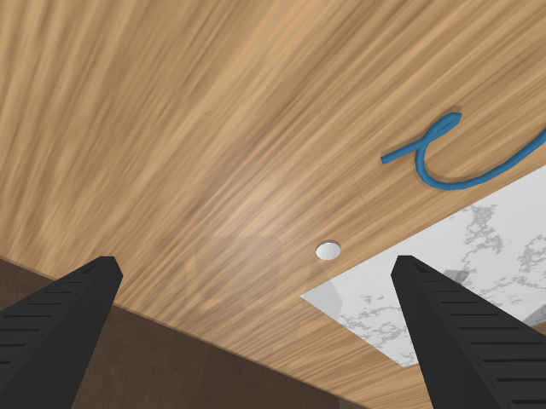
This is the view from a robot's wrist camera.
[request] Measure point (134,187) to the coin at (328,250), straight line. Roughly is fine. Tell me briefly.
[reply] approx 17 cm
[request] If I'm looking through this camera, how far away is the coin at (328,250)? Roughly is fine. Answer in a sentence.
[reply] It's about 25 cm away.
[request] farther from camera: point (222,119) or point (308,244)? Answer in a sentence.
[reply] The farther one is point (308,244).
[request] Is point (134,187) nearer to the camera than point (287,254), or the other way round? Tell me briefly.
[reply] Looks like point (134,187).
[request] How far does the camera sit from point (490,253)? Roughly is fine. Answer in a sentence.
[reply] The camera is 25 cm from point (490,253).
